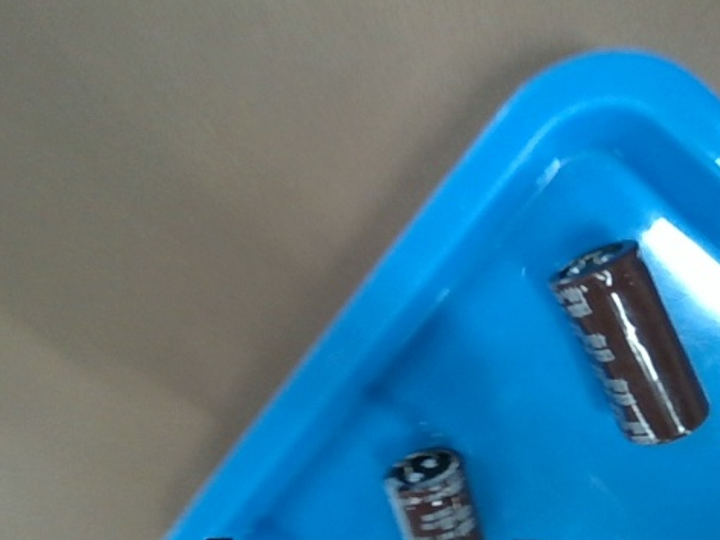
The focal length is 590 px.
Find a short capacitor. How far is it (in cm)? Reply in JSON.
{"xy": [438, 517], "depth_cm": 20.4}
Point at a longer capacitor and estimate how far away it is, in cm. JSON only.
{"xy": [629, 342], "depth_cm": 17.7}
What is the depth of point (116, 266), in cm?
22.4
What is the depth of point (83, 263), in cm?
22.5
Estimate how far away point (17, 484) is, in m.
0.262
